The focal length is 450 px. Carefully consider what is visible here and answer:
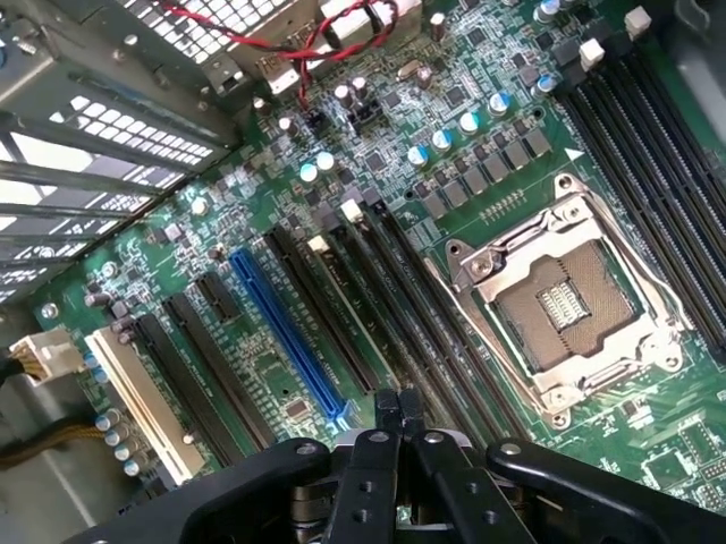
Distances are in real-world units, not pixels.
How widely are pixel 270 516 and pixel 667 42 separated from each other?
0.229m

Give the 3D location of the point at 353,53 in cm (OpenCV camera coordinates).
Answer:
(-0.4, -9.8, 19.5)

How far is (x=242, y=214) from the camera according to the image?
217 mm

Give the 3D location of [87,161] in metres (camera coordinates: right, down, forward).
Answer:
(-0.096, -0.041, 0.155)

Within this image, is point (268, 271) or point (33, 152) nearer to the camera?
point (33, 152)

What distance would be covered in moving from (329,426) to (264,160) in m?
0.133

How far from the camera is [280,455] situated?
0.099m

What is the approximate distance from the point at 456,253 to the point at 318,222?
6.6 cm

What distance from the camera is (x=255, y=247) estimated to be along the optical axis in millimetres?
217

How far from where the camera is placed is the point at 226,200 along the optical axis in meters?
0.217

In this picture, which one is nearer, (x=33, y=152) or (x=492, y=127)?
(x=33, y=152)

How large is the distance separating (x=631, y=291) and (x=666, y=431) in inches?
2.64

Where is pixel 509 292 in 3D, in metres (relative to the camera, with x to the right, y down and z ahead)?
(0.067, 0.007, 0.202)

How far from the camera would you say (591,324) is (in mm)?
200

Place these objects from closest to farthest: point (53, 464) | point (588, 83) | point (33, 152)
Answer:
point (33, 152)
point (588, 83)
point (53, 464)

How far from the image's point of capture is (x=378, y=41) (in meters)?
0.192

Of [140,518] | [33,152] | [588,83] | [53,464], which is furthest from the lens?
[53,464]

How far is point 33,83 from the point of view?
0.352ft

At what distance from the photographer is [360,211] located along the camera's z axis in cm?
19.1

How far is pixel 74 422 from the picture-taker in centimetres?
22.5

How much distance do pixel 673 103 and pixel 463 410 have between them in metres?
0.163

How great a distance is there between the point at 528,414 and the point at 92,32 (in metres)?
0.221
